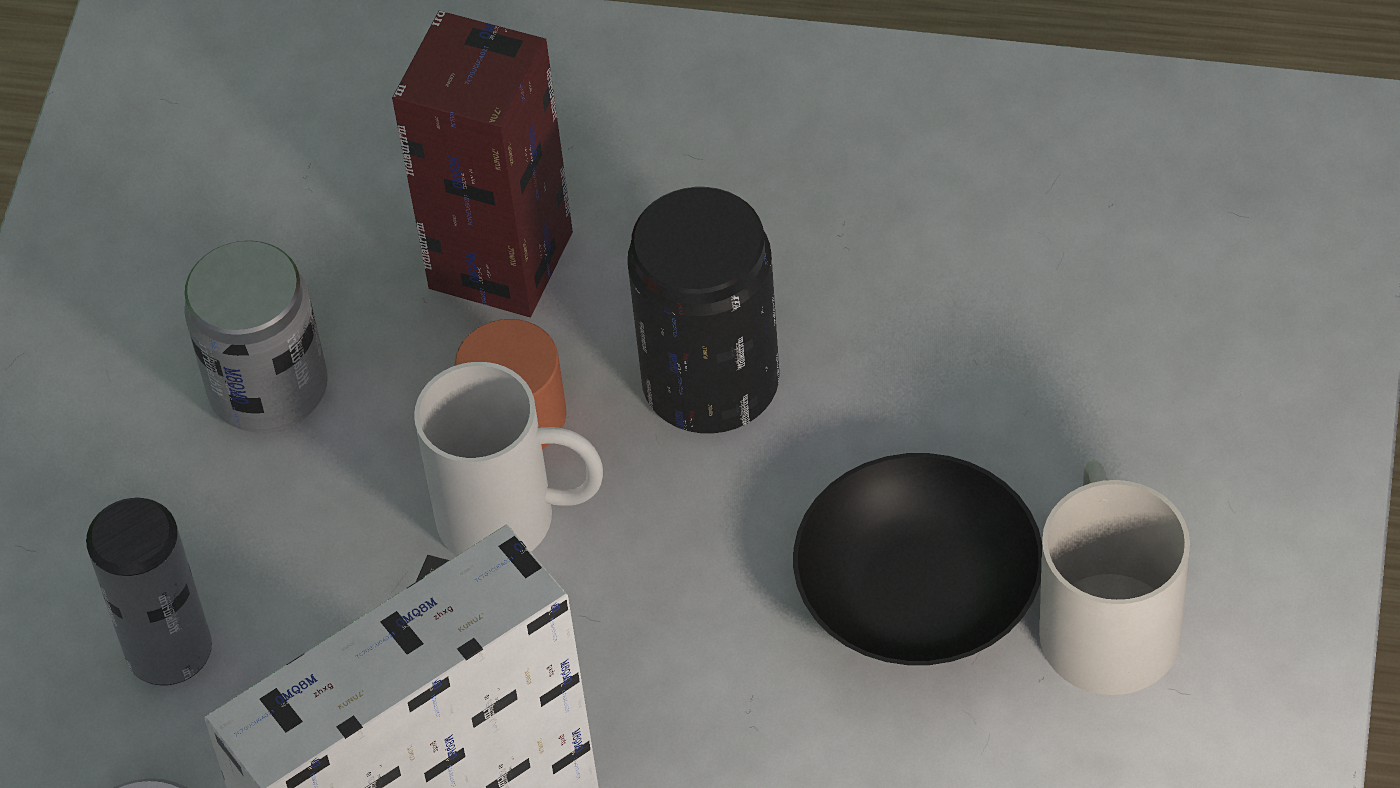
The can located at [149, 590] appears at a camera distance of 2.25 metres.
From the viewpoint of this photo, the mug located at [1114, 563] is 2.33 metres away.
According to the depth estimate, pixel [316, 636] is 2.35 metres from the camera.
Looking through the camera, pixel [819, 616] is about 2.30 metres away.
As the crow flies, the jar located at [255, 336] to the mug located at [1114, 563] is 0.54 metres.
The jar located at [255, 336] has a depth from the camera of 2.35 metres.
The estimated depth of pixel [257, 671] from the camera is 2.34 metres.
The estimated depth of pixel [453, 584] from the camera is 1.99 metres.
